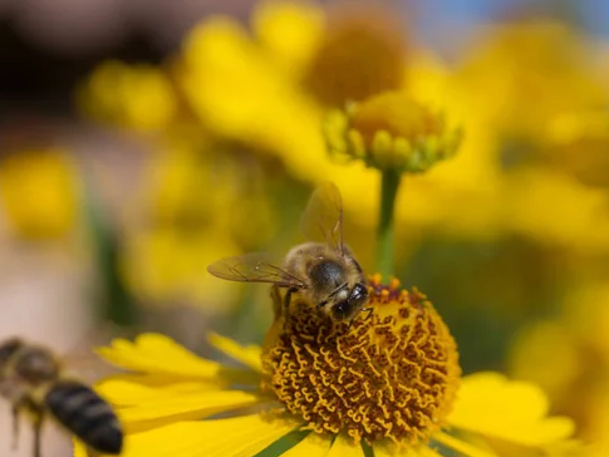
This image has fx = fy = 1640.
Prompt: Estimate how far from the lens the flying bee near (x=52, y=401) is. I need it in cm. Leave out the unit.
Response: 16.0

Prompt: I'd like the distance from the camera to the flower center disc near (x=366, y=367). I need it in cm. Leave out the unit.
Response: 15.0

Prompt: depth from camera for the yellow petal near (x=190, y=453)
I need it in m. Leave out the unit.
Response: 0.142

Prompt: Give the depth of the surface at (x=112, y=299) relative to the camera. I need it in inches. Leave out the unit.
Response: 8.3

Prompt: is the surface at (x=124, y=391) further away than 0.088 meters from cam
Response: Yes

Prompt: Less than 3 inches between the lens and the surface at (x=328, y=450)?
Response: No

